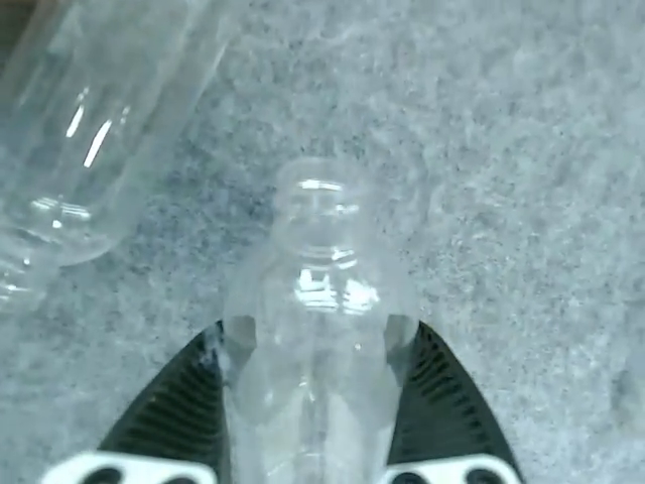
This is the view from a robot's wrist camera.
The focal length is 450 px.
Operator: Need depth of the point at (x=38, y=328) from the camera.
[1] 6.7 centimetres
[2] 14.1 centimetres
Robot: [2] 14.1 centimetres
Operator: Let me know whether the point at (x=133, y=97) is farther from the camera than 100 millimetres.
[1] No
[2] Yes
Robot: [2] Yes
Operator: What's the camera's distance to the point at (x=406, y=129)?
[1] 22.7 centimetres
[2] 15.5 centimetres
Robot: [2] 15.5 centimetres
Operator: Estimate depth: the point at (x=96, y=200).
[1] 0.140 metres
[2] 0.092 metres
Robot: [1] 0.140 metres
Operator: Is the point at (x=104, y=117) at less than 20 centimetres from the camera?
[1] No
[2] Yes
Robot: [2] Yes
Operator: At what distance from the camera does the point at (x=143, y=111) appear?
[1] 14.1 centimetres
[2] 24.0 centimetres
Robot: [1] 14.1 centimetres
